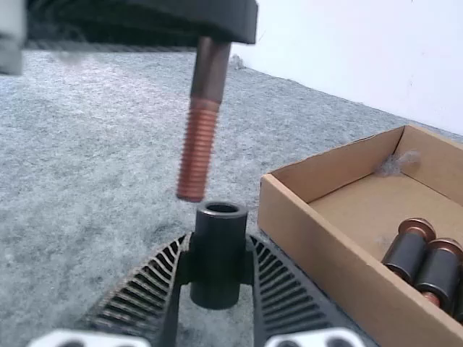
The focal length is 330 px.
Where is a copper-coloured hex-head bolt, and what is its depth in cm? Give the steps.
Position in the image: (207, 84)
Endpoints: (190, 201), (215, 40)
Span in pixels = sqrt((215 - 190)^2 + (201 - 40)^2) = 163 px
True span: about 5.0 cm
Depth = focal length * true span / span in pixels = 330 * 5.0 / 163 = 10.1 cm
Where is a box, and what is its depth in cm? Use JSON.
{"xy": [331, 213], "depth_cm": 23.2}
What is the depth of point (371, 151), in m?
0.27
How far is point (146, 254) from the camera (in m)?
0.19
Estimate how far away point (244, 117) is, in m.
0.36
